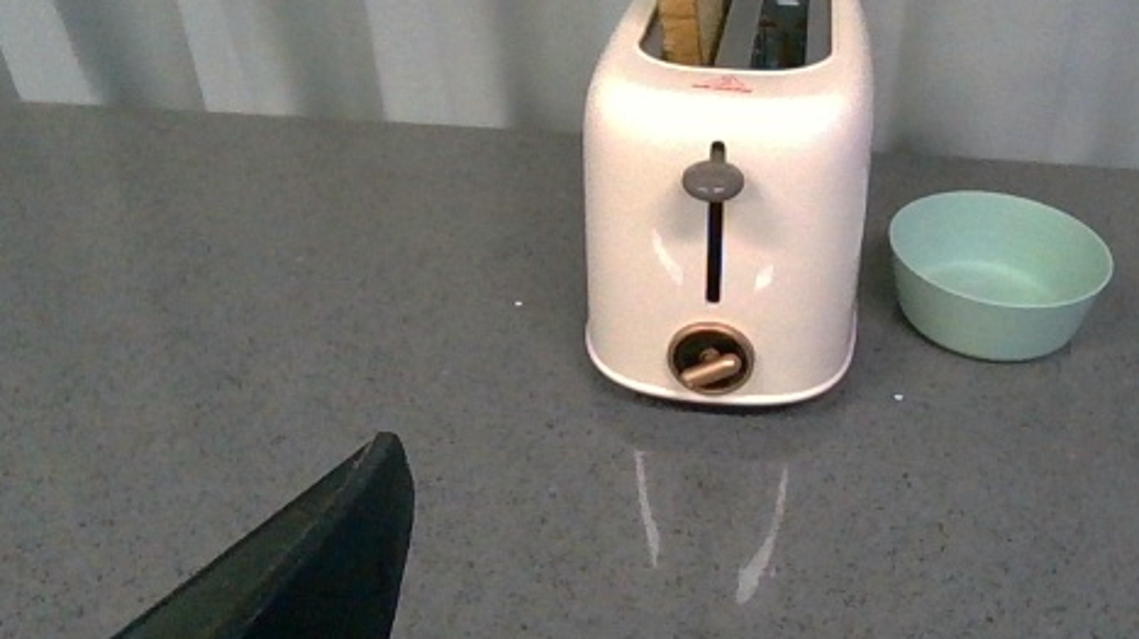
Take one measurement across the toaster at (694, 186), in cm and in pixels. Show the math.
Physical size ≈ 12.1 cm
Endpoints: (586, 186), (867, 186)
Size in pixels = 867 - 586 = 281 px
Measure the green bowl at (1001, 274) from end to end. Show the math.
Physical size ≈ 11.6 cm
Endpoints: (896, 275), (1110, 275)
Size in pixels = 1110 - 896 = 214 px
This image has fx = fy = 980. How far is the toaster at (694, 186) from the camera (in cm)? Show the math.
Depth = focal length × physical size / size in pixels = 980 × 12.1 / 281 = 42.2 cm
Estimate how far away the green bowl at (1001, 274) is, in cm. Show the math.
Depth = focal length × physical size / size in pixels = 980 × 11.6 / 214 = 53.1 cm
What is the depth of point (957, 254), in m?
0.593
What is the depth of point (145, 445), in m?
0.453
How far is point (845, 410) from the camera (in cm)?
48.4
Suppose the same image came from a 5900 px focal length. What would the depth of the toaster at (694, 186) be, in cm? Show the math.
Depth = focal length × physical size / size in pixels = 5900 × 12.1 / 281 = 254.1 cm
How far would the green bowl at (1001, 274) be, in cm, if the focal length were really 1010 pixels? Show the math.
Depth = focal length × physical size / size in pixels = 1010 × 11.6 / 214 = 54.7 cm
